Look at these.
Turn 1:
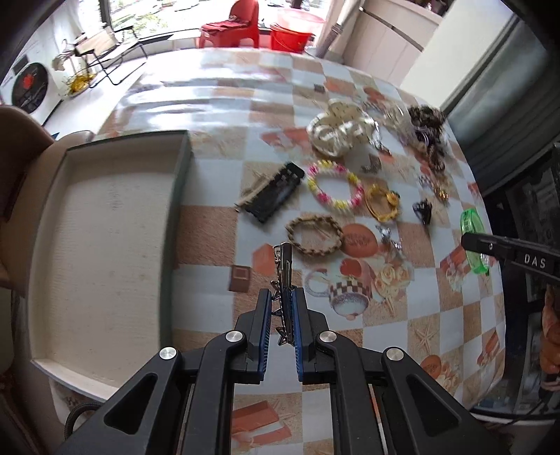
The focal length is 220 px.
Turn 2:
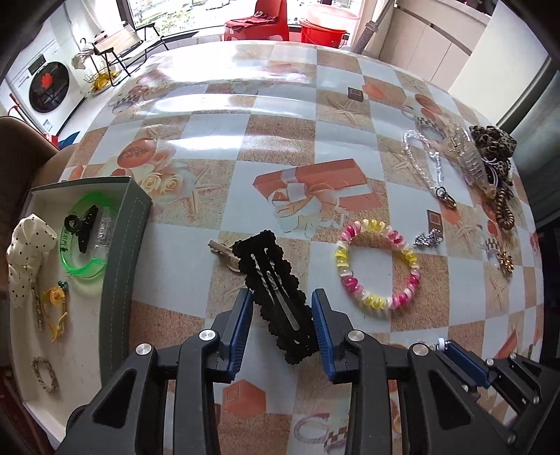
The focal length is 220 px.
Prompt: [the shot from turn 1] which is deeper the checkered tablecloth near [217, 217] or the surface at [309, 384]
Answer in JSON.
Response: {"value": "checkered tablecloth near [217, 217]"}

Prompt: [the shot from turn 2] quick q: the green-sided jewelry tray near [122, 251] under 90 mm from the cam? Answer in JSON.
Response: {"value": false}

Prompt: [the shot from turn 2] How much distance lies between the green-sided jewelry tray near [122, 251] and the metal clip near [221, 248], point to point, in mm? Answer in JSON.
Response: {"value_mm": 74}

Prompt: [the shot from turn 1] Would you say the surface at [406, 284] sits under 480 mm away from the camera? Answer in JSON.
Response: {"value": true}

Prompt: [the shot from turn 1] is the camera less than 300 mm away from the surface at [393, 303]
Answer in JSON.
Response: {"value": true}

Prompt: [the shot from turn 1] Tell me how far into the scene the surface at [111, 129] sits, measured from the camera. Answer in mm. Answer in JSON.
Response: {"value_mm": 228}

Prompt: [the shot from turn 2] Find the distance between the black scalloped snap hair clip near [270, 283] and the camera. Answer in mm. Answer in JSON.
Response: {"value_mm": 123}

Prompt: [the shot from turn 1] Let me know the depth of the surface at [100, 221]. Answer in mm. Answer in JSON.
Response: {"value_mm": 183}

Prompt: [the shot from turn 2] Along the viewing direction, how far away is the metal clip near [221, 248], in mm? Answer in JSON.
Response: {"value_mm": 144}

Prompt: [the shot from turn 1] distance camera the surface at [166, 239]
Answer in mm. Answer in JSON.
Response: {"value_mm": 168}

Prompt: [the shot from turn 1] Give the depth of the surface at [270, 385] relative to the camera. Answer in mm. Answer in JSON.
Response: {"value_mm": 170}

